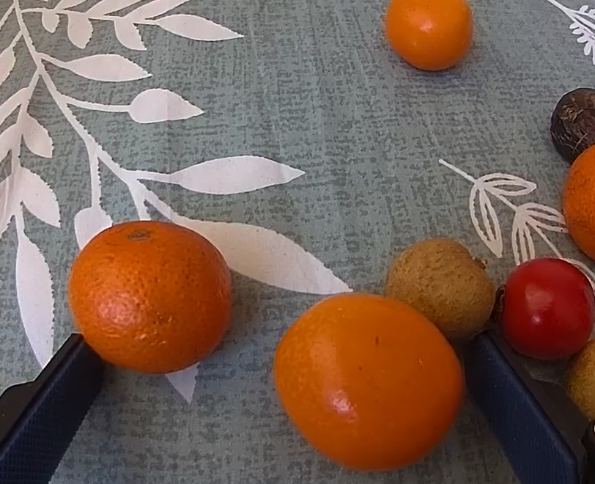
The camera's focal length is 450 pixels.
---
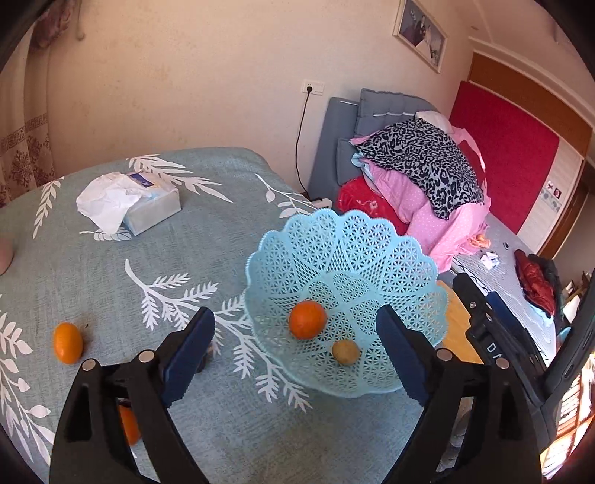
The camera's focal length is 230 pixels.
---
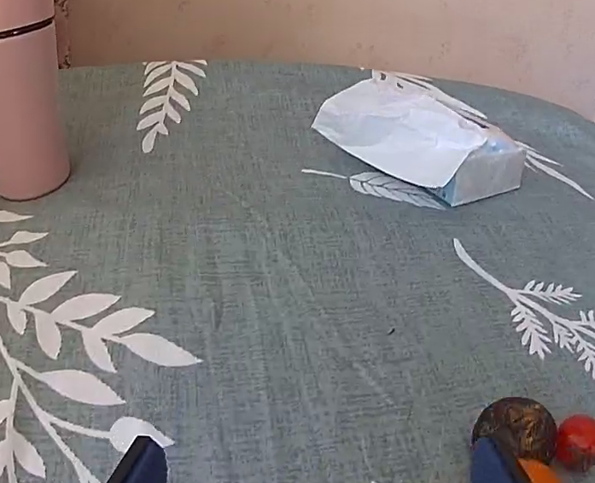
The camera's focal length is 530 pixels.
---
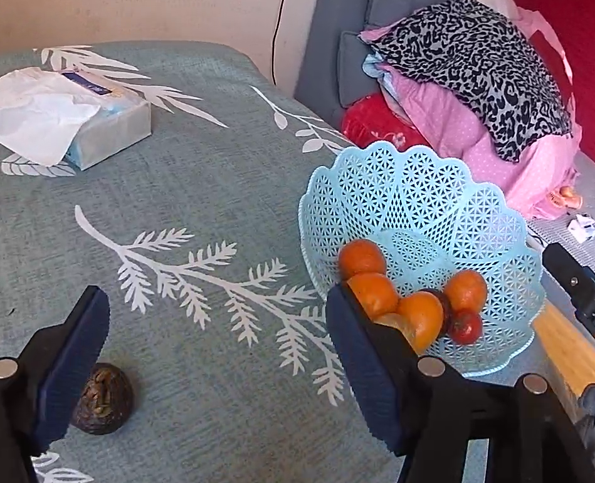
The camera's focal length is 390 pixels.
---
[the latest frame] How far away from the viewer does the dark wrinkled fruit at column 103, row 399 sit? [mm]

170

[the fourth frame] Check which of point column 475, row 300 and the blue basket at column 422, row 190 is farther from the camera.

blue basket at column 422, row 190

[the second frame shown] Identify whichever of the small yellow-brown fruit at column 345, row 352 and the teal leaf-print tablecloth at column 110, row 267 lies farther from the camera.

teal leaf-print tablecloth

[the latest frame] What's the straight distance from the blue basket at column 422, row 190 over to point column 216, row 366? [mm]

247

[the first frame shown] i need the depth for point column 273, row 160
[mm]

147

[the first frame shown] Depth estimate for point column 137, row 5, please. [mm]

195

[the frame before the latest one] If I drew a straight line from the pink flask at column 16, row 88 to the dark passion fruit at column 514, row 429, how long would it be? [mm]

363

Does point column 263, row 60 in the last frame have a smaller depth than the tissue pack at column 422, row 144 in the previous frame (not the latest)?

Nope.

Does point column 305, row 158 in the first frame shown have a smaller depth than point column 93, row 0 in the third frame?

Yep.

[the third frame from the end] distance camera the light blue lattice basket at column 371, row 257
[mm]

292

